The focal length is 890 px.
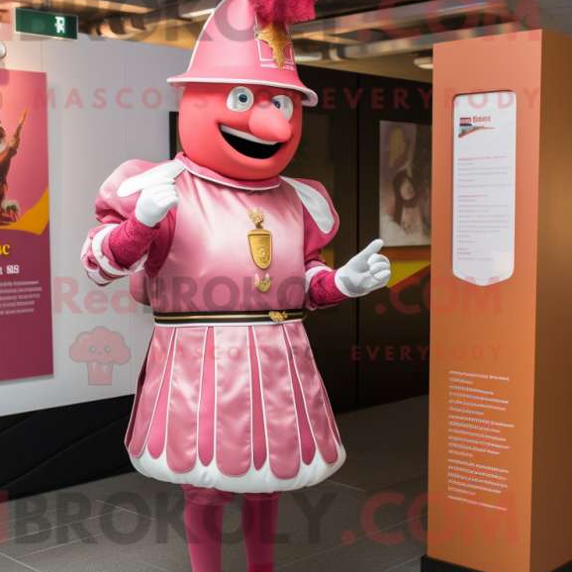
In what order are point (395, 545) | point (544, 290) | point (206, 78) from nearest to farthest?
point (206, 78), point (544, 290), point (395, 545)

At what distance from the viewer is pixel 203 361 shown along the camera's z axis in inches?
92.7

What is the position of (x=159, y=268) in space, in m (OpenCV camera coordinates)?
(-0.34, -0.05, 2.43)

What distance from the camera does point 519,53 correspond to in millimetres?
2798

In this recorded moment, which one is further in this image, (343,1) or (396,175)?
(343,1)

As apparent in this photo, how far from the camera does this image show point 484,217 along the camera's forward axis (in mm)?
2895

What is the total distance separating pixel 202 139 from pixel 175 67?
2.21 metres

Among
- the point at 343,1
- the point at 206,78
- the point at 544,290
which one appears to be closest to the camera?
the point at 206,78

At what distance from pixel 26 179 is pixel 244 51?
193 centimetres

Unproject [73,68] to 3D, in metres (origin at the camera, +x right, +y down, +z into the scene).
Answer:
(-0.98, -1.00, 4.11)

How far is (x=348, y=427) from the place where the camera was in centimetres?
537

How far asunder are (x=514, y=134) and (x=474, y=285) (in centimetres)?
49

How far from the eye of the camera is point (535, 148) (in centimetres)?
278

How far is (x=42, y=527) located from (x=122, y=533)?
1.13 ft

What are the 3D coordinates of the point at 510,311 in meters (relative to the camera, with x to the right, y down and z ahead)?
(0.71, 0.08, 2.86)

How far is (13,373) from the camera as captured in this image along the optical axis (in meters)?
3.96

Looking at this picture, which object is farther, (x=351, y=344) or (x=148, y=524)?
(x=351, y=344)

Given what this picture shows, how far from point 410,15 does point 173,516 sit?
5.23 metres

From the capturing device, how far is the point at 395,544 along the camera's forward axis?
3420 mm

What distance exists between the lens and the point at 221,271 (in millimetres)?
2354

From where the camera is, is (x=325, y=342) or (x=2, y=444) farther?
(x=325, y=342)

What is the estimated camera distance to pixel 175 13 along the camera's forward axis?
27.1 ft

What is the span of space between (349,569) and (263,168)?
155cm
